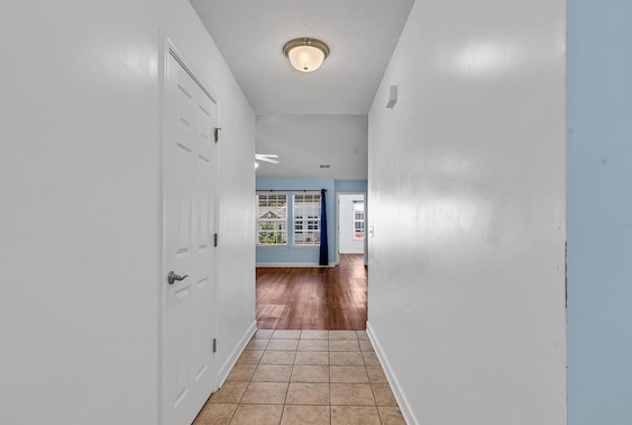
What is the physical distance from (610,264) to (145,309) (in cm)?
153

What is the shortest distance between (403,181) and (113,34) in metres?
1.67

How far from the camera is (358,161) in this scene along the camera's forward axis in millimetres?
7750

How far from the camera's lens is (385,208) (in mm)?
2794

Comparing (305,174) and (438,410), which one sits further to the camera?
(305,174)

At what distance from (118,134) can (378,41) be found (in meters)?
1.89

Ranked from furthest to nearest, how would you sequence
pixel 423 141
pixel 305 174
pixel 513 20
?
pixel 305 174
pixel 423 141
pixel 513 20

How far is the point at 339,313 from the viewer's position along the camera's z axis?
174 inches

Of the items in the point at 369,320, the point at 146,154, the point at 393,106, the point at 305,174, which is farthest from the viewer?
the point at 305,174

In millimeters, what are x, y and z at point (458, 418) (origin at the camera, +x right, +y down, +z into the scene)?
(541, 783, 1268)

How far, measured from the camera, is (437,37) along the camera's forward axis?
1570 millimetres

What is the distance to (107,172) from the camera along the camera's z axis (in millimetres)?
1135

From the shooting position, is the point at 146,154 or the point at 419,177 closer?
the point at 146,154

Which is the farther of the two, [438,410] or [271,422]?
[271,422]

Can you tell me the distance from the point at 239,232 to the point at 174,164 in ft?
4.64

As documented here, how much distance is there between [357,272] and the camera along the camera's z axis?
26.8ft

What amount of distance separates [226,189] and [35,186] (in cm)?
180

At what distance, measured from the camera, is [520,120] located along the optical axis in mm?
883

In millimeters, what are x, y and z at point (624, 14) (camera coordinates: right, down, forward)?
(651, -418, 727)

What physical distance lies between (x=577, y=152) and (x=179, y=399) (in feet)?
6.47

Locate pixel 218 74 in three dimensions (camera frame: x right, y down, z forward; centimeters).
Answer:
(-72, -101, 247)

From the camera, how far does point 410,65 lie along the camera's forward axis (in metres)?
2.04

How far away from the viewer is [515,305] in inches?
35.6
